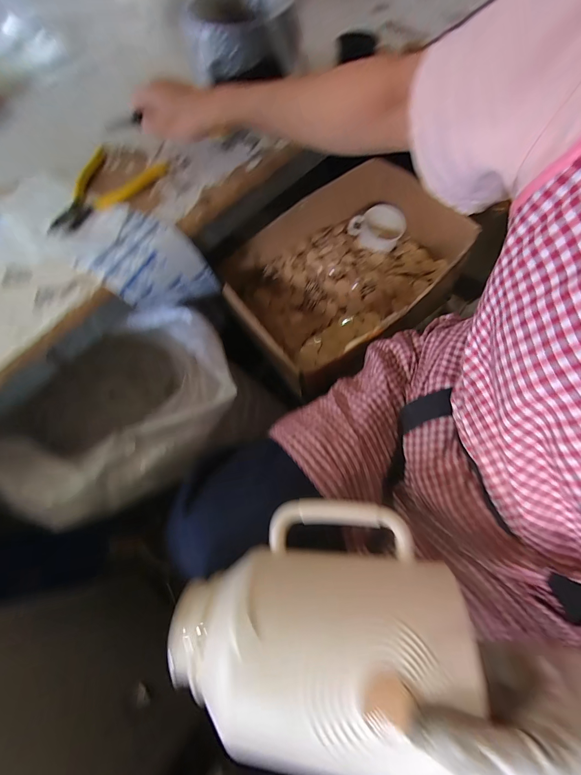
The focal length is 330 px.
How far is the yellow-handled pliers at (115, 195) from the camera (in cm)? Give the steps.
Opposite edges: (51, 231), (159, 161)
Real size parallel to the image plane ≈ 17.8 cm
Size in the image = sqrt((159 - 51)^2 + (231 - 161)^2) = 129 px
Depth = focal length * real size / size in the image = 330 * 17.8 / 129 = 45.5 cm
